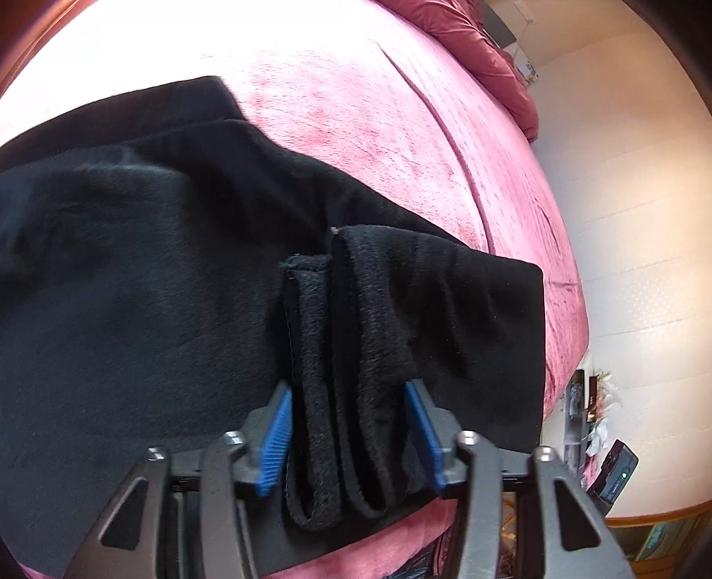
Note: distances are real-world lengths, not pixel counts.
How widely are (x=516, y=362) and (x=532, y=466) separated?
0.149 metres

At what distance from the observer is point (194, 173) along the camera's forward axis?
0.365 feet

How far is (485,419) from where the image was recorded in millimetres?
167

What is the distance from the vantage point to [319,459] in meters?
0.105

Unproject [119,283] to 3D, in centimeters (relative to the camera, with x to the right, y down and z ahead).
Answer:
(-10.3, -1.2, 9.0)

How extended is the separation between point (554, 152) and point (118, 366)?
2230 mm

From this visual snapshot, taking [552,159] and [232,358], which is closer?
[232,358]

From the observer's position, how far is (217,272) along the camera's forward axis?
12.0cm

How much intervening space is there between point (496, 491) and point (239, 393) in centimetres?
11.2

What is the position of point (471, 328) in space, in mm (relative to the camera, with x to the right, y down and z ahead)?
(83, 12, 173)

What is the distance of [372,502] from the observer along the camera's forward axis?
0.371ft

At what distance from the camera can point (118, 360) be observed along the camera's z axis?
0.088 m

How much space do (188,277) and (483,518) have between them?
0.140 m

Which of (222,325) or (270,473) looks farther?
(222,325)

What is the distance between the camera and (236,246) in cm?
12.6

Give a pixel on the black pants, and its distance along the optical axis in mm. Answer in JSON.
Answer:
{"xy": [156, 276], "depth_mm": 101}

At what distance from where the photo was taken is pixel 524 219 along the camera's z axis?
0.402m

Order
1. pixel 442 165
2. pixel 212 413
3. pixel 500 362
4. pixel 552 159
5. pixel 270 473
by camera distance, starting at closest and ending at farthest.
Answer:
pixel 270 473 < pixel 212 413 < pixel 500 362 < pixel 442 165 < pixel 552 159
